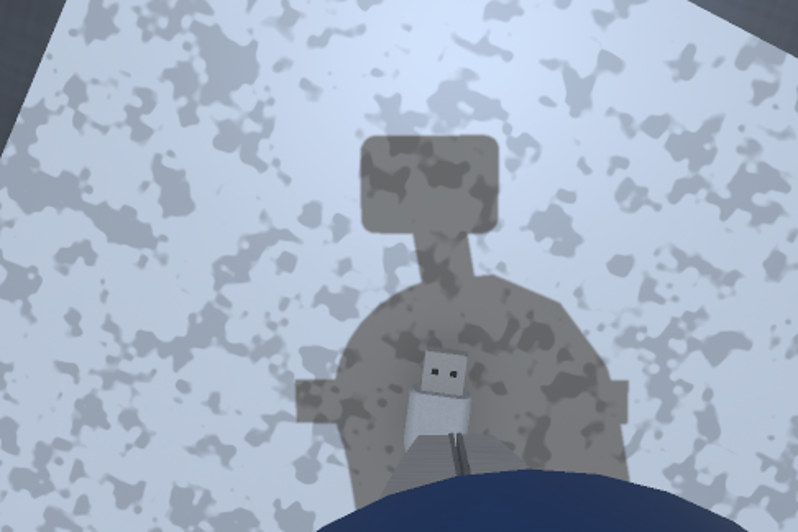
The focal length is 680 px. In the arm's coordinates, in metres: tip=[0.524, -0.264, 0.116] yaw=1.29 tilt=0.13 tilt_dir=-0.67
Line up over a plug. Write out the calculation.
Plug: pixel (439, 396)
Where the gripper would land: (453, 387)
Error right in the picture ≈ -0.005 m
Error up in the picture ≈ -0.002 m
Picture right, in the arm's axes = (cos(yaw), sin(yaw)) = (cos(1.29), sin(1.29)) = (0.277, 0.961)
Picture up, in the arm's axes = (-sin(yaw), cos(yaw)) = (-0.961, 0.277)
Move = error right · picture right + error up · picture up = -0.005 · (0.277, 0.961) + (-0.002) · (-0.961, 0.277) = (0.001, -0.005) m
Target = tip + move = (0.524, -0.264) + (0.001, -0.005) = (0.525, -0.269) m
Distance to move = √(0.001² + (-0.005)²) = 0.005 m
Lined up before the move (within 0.02 m)? 0.005 < 0.02, so yes
